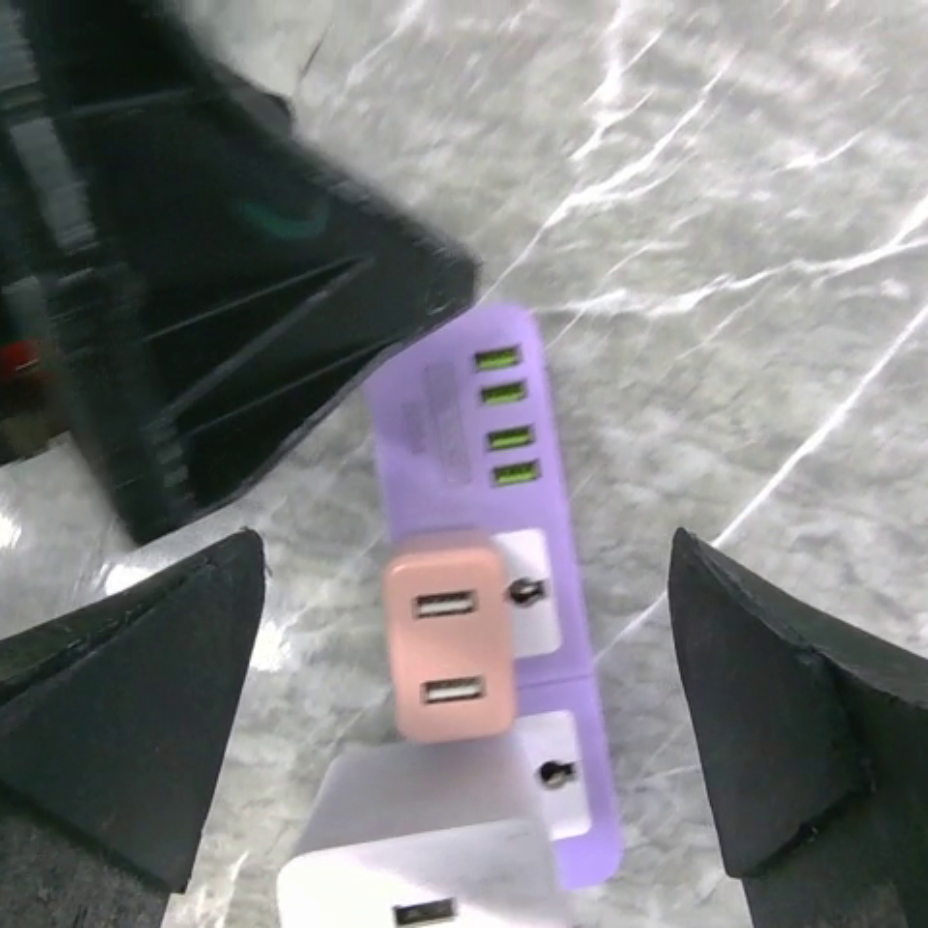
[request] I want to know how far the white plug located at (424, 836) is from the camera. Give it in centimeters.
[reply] 14.7
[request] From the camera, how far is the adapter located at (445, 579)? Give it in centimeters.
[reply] 15.8
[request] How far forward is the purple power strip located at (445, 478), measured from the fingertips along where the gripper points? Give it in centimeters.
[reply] 4.5
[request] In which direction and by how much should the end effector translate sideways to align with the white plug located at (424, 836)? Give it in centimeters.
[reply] 0.7 to the left
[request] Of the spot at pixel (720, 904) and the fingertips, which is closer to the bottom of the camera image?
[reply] the spot at pixel (720, 904)
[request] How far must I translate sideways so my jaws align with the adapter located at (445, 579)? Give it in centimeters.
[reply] 0.3 to the left
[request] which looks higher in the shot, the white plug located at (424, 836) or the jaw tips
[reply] the jaw tips
